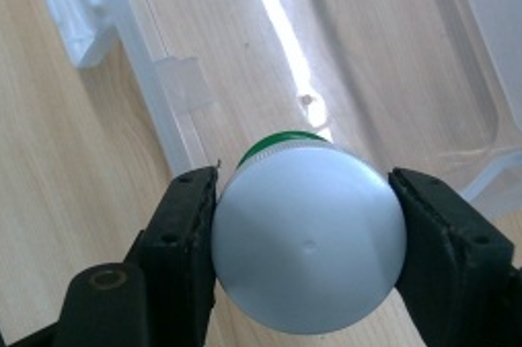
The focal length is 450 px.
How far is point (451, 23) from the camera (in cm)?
27.6
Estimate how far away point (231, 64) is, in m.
0.269
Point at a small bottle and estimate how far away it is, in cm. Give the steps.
Pixel: (309, 237)
Edges: (224, 193), (392, 286)
Size in pixels = sqrt((392 - 224)^2 + (286 - 193)^2) = 192 px
Actual size ≈ 3.8 cm
Distance from the camera = focal length * actual size / size in pixels = 450 * 3.8 / 192 = 8.9 cm
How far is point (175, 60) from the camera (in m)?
0.268
